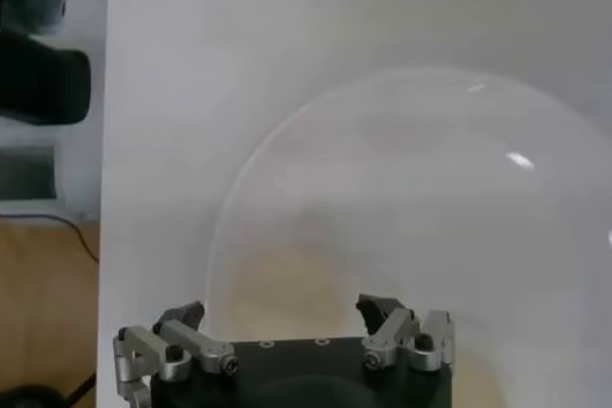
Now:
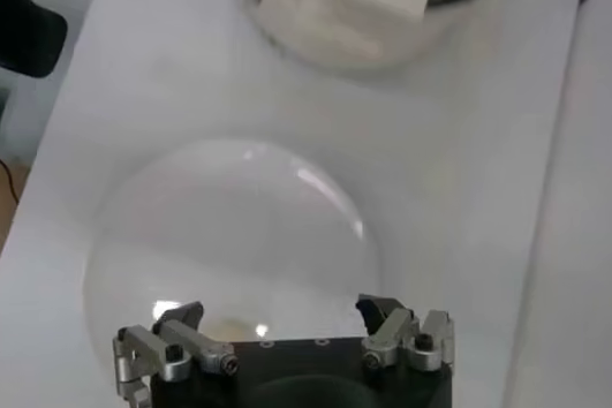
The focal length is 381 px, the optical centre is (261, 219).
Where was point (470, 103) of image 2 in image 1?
out of view
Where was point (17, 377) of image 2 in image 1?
out of view
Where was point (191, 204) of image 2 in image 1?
[328, 195]
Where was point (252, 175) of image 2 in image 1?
[402, 126]
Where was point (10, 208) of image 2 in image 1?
[92, 268]
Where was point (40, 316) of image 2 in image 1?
hidden
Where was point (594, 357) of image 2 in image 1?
out of view
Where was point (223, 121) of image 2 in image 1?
[330, 68]
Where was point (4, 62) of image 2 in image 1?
[39, 119]
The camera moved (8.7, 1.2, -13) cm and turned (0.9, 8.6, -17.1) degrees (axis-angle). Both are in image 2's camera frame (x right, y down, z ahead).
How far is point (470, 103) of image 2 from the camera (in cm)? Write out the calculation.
In image 1: out of view, so can't triangulate
Estimated depth ≈ 48.9 cm
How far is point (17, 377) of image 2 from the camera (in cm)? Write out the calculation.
In image 1: out of view, so can't triangulate
Estimated depth ≈ 39.1 cm
